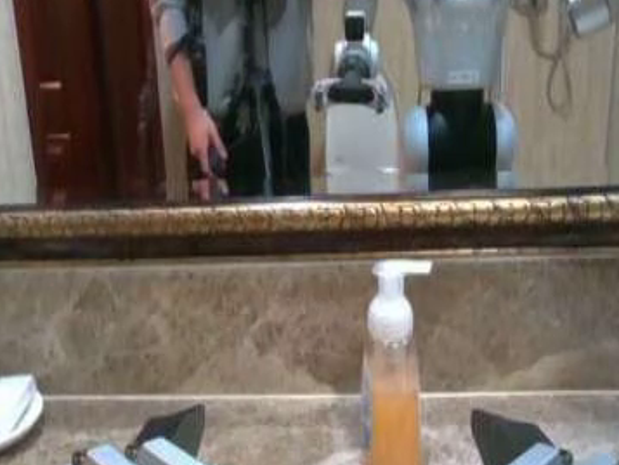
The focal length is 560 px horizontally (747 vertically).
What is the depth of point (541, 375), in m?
0.507
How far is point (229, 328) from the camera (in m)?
0.517
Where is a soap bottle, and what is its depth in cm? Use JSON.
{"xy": [390, 368], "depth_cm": 41.8}
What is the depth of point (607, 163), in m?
2.216
